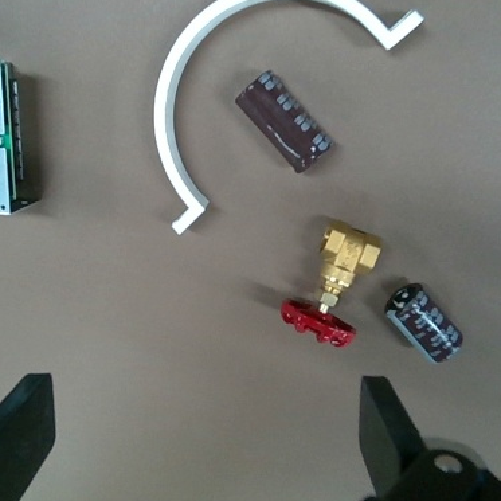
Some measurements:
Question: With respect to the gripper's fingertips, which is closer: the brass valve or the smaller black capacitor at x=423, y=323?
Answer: the brass valve

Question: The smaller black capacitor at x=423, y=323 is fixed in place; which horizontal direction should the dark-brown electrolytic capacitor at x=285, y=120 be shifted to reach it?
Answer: right

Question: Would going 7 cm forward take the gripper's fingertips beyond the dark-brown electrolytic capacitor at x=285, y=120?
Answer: no

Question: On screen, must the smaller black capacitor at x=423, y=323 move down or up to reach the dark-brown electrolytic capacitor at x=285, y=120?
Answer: up

